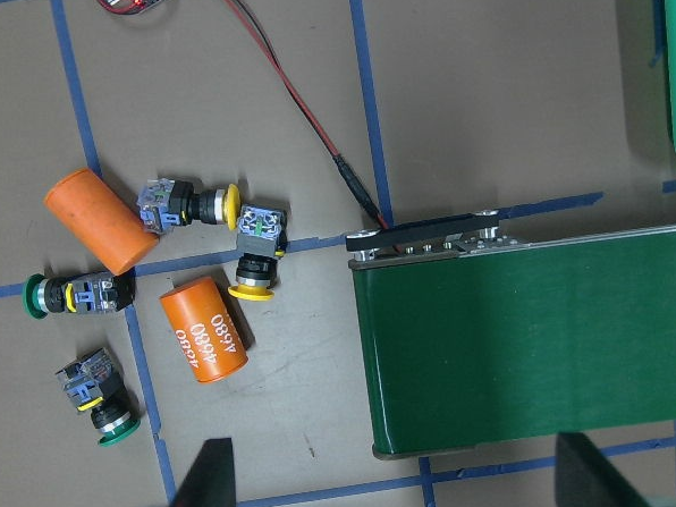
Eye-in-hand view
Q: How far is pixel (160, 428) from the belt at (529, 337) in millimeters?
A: 339 mm
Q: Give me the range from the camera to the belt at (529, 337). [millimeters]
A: 395 mm
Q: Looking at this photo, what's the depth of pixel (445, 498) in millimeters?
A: 494 mm
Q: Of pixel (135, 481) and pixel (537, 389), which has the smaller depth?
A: pixel (537, 389)
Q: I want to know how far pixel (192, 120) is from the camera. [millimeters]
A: 447 mm
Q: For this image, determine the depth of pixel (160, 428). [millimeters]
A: 492 mm
